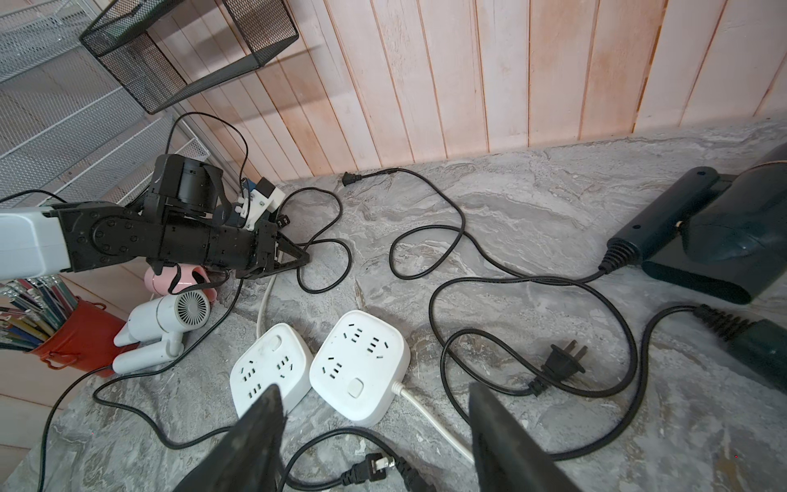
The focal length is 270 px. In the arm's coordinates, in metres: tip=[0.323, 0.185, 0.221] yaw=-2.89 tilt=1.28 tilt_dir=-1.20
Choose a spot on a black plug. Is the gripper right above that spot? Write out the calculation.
Black plug: pixel (367, 470)
Where the gripper would land: (474, 485)
Gap right in the picture ≈ -0.090 m
Gap up in the picture ≈ 0.011 m
Picture right, in the arm's axes = (cos(yaw), sin(yaw)) = (cos(-2.89), sin(-2.89)) = (-0.969, -0.249)
Picture up, in the arm's axes = (-sin(yaw), cos(yaw)) = (0.249, -0.969)
Move = gap right * picture right + gap up * picture up = -0.090 * (-0.969, -0.249) + 0.011 * (0.249, -0.969) = (0.090, 0.012) m
New position = tip + move = (0.323, 0.185) + (0.090, 0.012) = (0.413, 0.197) m
Distance to move = sqrt(0.090^2 + 0.012^2) = 0.091 m
Lined up (within 0.02 m)? 0.091 >= 0.02, so no
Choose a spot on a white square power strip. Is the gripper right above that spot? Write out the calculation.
White square power strip: pixel (362, 359)
Where the gripper would land: (474, 485)
Gap right in the picture ≈ -0.093 m
Gap up in the picture ≈ 0.101 m
Picture right, in the arm's axes = (cos(yaw), sin(yaw)) = (cos(-2.89), sin(-2.89)) = (-0.969, -0.249)
Picture up, in the arm's axes = (-sin(yaw), cos(yaw)) = (0.249, -0.969)
Move = gap right * picture right + gap up * picture up = -0.093 * (-0.969, -0.249) + 0.101 * (0.249, -0.969) = (0.115, -0.075) m
New position = tip + move = (0.323, 0.185) + (0.115, -0.075) = (0.438, 0.110) m
Distance to move = sqrt(0.115^2 + (-0.075)^2) = 0.137 m
Lined up (within 0.02 m)? 0.137 >= 0.02, so no
